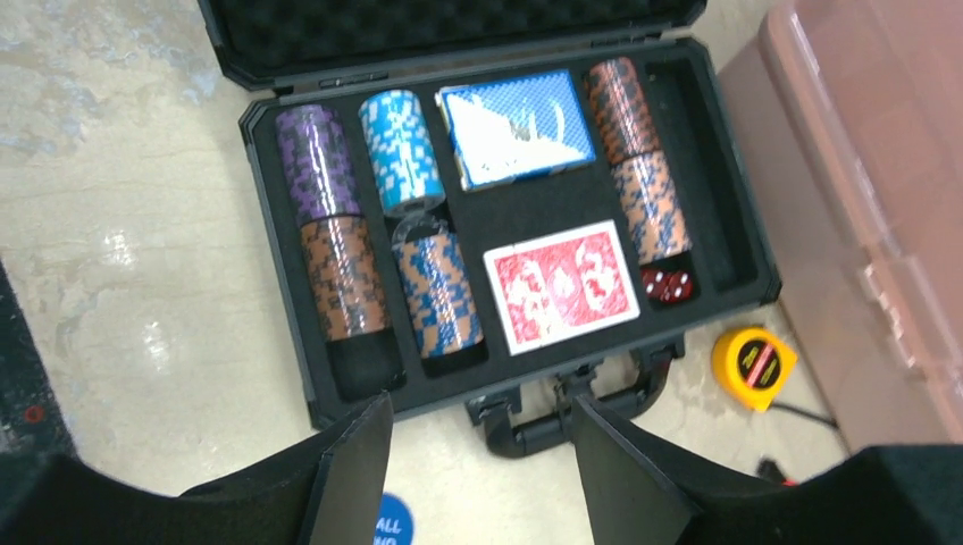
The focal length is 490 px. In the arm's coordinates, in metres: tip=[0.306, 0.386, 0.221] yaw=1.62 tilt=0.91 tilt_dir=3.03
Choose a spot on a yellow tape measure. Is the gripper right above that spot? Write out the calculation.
Yellow tape measure: at (753, 360)
Spot straight below the gripper: (429, 379)
Error right in the image ≈ 0.252 m
Error up in the image ≈ 0.010 m
Image right, in the arm's axes = (cos(yaw), sin(yaw)) = (cos(1.62), sin(1.62)) = (-0.049, 0.999)
Image up, in the arm's axes = (-sin(yaw), cos(yaw)) = (-0.999, -0.049)
Move = error right · image right + error up · image up = 0.252 · (-0.049, 0.999) + 0.010 · (-0.999, -0.049) = (-0.022, 0.251) m
Goal = tip + move = (0.306, 0.386) + (-0.022, 0.251) = (0.284, 0.637) m
Distance to move = √((-0.022)² + 0.251²) = 0.252 m
Lined up (within 0.02 m)? 0.252 ≥ 0.02, so no
